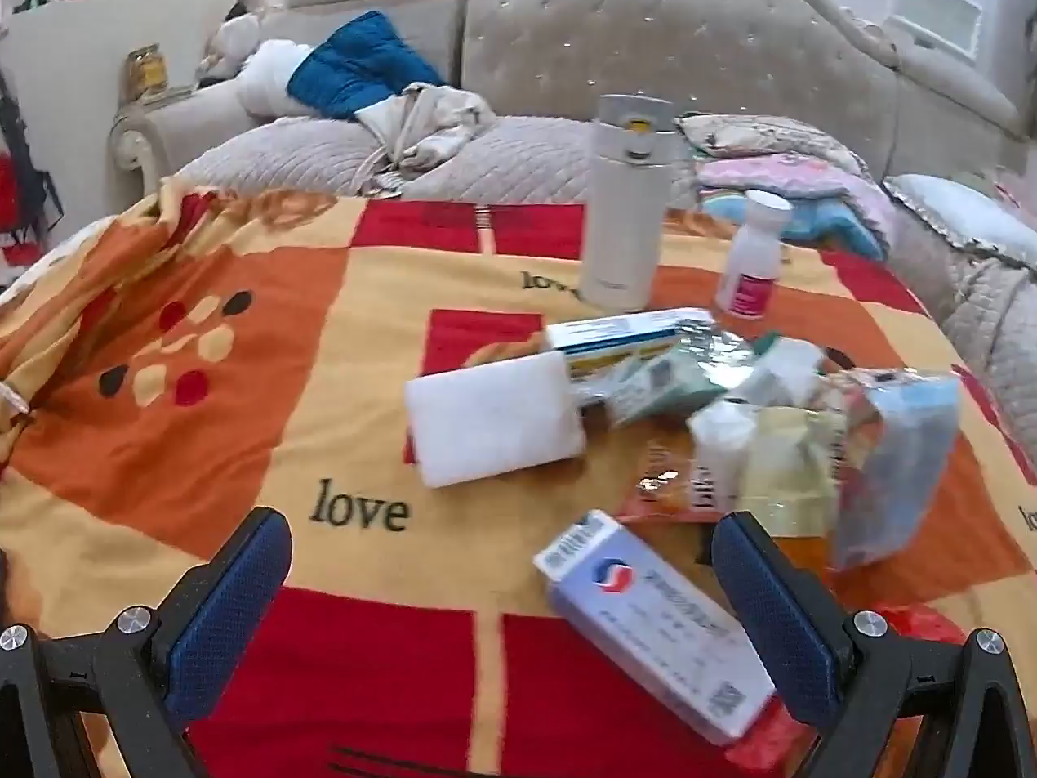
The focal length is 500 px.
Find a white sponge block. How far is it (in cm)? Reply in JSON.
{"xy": [497, 418], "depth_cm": 25.6}
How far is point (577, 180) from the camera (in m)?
1.01
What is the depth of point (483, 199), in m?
1.04
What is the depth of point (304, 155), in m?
1.12
